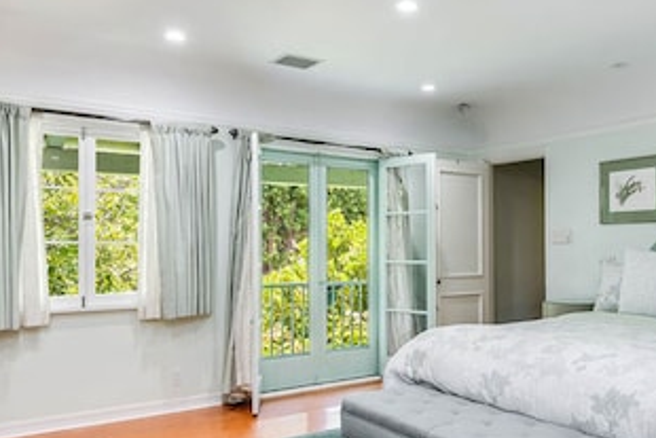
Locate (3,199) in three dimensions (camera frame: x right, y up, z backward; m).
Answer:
(-1.94, 0.10, -4.27)

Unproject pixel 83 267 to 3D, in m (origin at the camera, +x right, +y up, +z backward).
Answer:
(-1.62, -0.34, -4.64)

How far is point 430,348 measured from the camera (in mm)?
3233

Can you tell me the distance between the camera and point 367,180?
19.5ft

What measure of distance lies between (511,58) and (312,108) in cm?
173

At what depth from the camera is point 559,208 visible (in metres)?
5.31

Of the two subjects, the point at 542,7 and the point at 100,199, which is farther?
the point at 100,199

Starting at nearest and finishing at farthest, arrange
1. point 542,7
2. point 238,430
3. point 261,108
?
point 542,7
point 238,430
point 261,108

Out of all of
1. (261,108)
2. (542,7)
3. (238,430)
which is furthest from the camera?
(261,108)

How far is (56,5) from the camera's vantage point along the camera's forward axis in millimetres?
3922

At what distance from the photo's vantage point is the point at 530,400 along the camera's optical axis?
8.41 ft

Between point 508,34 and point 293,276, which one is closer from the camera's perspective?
point 508,34

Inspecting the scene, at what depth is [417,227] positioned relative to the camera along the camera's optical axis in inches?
222

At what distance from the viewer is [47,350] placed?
4464 mm

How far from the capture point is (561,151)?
17.4ft

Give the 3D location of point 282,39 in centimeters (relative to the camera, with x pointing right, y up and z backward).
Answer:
(-26, 115, -433)

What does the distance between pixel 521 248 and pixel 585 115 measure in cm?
187

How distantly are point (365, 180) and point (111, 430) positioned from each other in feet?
9.52

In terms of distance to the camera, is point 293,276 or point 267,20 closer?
point 267,20

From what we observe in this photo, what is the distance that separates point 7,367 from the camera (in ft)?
14.3

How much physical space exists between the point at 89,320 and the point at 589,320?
10.9 feet

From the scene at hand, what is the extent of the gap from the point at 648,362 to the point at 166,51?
12.4 feet

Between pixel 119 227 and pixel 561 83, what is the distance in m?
3.57
